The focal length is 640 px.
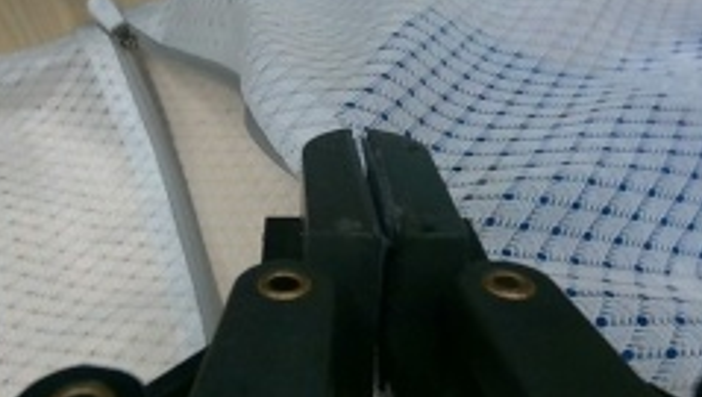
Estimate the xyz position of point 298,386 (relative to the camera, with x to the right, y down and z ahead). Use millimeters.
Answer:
(-5, 18, 61)

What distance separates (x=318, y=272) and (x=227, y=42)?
17.9cm

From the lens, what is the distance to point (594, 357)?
0.066m

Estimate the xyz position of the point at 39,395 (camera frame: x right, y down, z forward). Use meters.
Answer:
(-0.029, 0.019, 0.059)

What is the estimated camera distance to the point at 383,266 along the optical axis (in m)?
0.085

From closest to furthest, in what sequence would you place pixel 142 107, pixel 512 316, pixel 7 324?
pixel 512 316, pixel 7 324, pixel 142 107

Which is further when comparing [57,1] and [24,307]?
[57,1]

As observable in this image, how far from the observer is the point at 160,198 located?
8.88 inches

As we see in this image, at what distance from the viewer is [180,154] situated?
236 mm

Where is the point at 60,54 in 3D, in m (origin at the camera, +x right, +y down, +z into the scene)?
(-0.113, -0.056, 0.236)

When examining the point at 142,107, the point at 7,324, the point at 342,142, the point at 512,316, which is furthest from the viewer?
the point at 142,107

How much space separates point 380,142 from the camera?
11.6 centimetres

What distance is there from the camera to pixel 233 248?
0.732ft

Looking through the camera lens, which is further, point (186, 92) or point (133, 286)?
point (186, 92)

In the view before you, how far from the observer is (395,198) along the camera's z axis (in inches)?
3.58

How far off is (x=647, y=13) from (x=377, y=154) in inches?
8.42

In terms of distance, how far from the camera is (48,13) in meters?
0.263

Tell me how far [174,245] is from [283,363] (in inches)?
6.54

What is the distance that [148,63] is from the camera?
0.818ft

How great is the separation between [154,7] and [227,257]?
11.0cm
